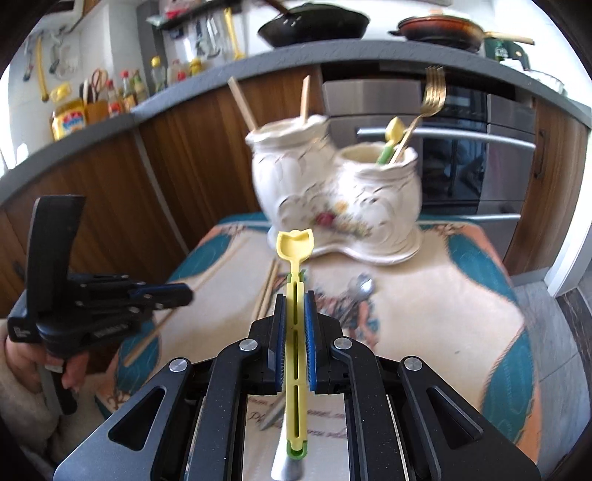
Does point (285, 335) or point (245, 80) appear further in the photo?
point (245, 80)

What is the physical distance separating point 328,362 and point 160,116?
60.7 cm

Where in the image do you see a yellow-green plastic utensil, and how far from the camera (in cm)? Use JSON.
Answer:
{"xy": [295, 281], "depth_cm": 13.0}

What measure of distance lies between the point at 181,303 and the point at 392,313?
0.197 metres

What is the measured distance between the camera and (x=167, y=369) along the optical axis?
2.39 inches

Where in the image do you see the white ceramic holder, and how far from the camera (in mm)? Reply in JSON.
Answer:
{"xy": [333, 200], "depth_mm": 210}

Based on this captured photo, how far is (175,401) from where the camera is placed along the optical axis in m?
0.048

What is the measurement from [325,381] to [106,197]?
22.10 inches

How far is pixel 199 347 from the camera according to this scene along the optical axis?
0.648 feet

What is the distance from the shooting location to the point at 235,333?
207mm

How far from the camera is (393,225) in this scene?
19.7 centimetres

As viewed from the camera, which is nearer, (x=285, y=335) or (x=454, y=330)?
(x=285, y=335)

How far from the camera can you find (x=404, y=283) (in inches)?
8.47

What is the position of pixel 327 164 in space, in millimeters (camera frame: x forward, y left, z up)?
(203, -29, 75)

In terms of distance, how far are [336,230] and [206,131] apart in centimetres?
40.5

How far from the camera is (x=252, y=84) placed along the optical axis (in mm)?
375

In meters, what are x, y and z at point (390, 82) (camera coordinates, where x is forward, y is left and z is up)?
(0.340, -0.186, 0.322)

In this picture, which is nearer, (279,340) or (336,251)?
(279,340)

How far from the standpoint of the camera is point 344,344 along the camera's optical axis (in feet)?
0.256
